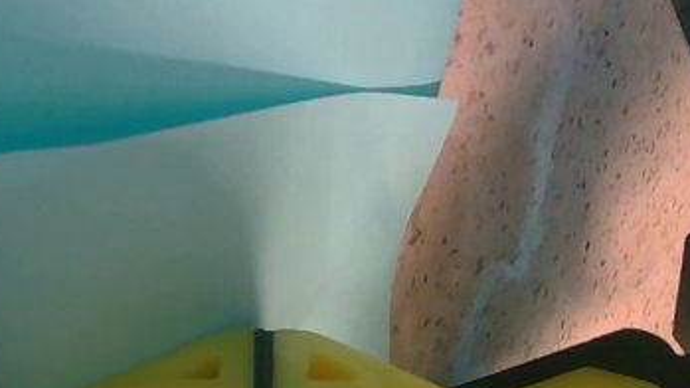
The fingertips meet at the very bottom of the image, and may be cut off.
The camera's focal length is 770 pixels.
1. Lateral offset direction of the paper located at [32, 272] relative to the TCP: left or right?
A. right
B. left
B.
